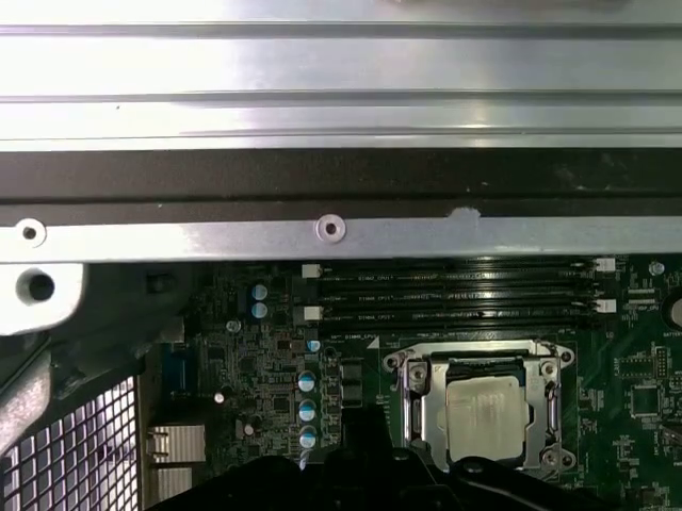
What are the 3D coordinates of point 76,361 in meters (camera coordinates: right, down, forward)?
(-0.063, 0.025, 0.101)

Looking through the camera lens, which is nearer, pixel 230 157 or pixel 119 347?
pixel 230 157

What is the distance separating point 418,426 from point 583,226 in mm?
171

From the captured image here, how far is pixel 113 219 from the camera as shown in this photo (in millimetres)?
70

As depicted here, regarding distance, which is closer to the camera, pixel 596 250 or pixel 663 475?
pixel 596 250

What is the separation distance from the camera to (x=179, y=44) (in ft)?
0.79

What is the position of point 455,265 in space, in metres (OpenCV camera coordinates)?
(0.061, 0.003, 0.221)

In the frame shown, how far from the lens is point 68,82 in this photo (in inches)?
9.37

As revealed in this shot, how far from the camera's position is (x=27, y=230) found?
2.75 inches

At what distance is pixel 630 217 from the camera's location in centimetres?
7.3

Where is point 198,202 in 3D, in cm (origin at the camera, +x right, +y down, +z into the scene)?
(-2.3, -0.9, 7.0)

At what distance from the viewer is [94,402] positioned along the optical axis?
0.15m

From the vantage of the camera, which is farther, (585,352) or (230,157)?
(585,352)

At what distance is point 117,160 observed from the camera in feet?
0.23

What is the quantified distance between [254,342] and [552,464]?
0.17 metres

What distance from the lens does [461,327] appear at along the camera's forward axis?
8.72 inches

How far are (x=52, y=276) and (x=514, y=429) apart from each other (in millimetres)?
218

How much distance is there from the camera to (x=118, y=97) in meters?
0.24

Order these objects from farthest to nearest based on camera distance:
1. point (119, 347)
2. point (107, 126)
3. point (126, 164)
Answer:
1. point (107, 126)
2. point (119, 347)
3. point (126, 164)

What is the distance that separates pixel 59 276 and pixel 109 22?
0.751ft

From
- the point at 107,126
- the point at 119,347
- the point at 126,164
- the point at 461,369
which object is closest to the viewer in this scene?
the point at 126,164

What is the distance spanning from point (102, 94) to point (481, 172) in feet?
0.81

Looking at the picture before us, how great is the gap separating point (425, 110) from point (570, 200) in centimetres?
19.4
